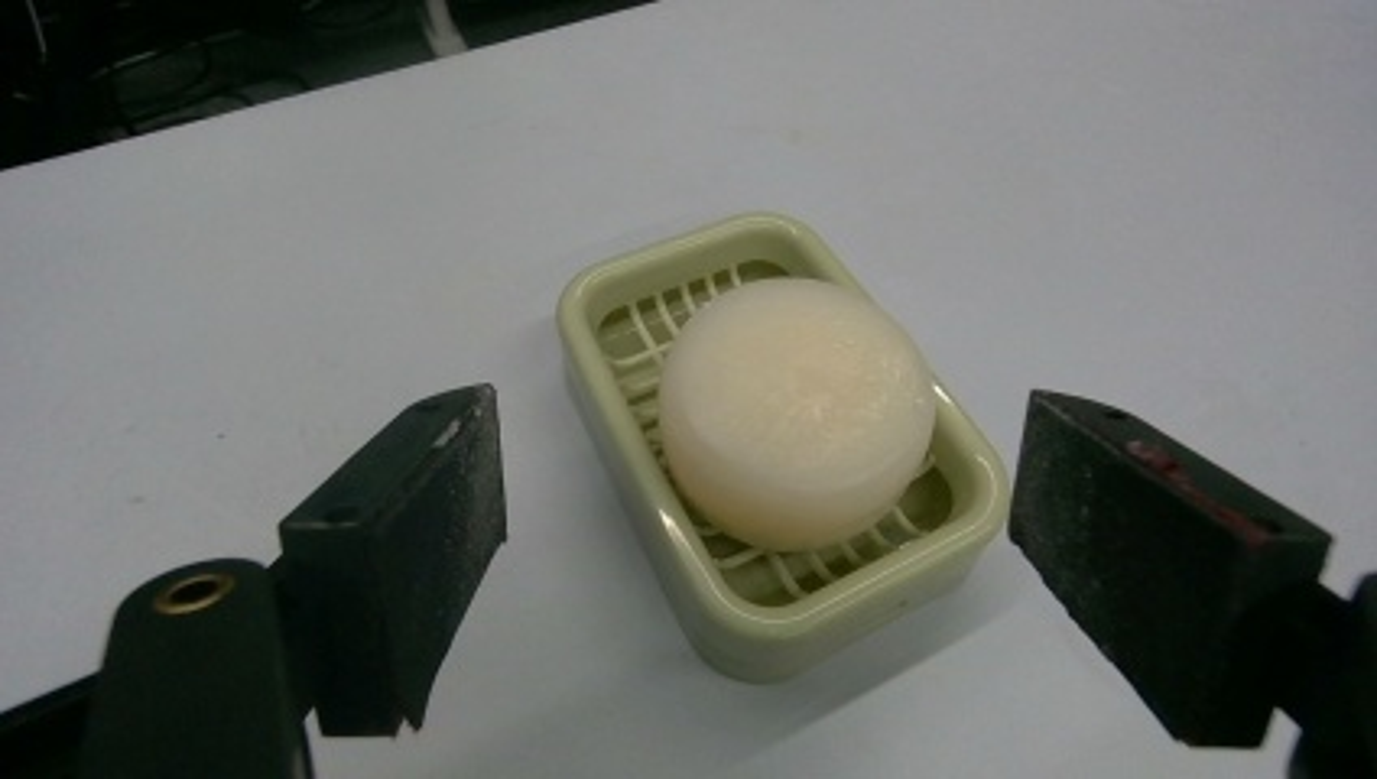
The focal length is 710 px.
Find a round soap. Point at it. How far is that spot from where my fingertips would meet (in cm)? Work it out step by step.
Where the fingertips would meet: at (748, 436), depth: about 11.4 cm
Round soap: at (797, 407), depth: about 15.9 cm
Forward = object depth - fingertip depth = 15.9 - 11.4 = 4.5 cm
Right of the fingertips: about 1.5 cm
Down from the fingertips: about -0.4 cm
Total distance = sqrt(forward^2 + right^2 + down^2) = sqrt(4.5^2 + 1.5^2 + (-0.4)^2) = 4.8 cm
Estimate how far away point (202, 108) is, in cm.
132.8
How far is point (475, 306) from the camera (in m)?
0.241
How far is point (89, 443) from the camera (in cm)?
21.1
